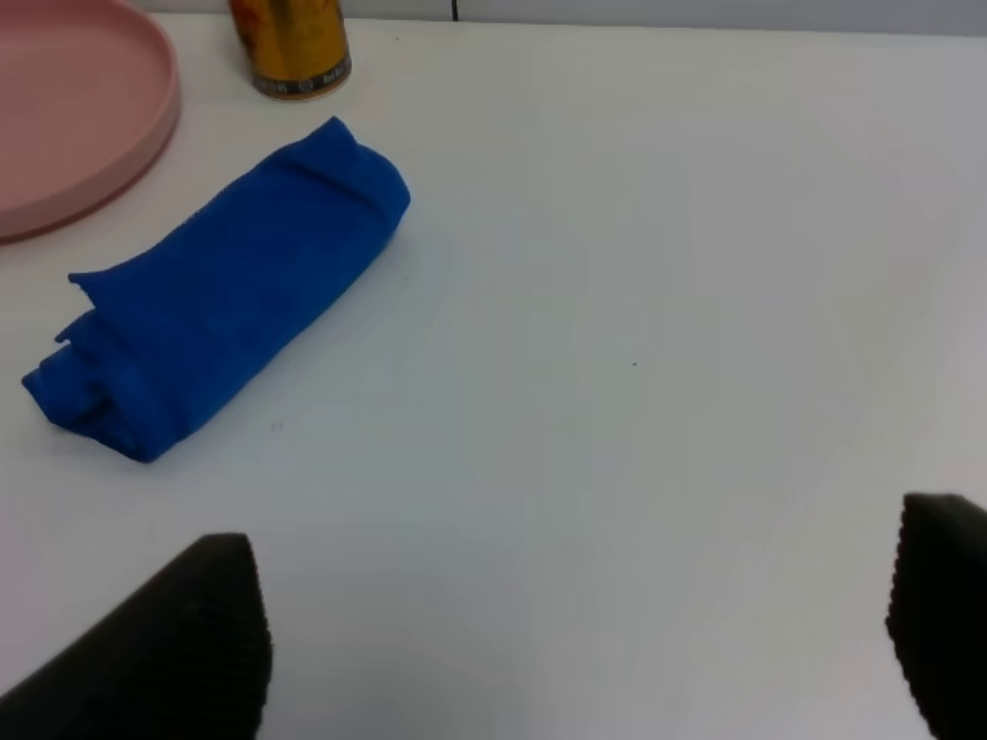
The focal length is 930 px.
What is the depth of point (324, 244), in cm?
45.7
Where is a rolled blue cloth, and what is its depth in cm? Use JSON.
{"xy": [218, 330], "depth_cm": 42.7}
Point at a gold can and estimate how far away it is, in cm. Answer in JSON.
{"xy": [295, 43], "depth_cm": 56.0}
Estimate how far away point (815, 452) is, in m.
0.417
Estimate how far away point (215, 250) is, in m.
0.435
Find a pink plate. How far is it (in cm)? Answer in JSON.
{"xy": [62, 130], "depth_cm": 57.4}
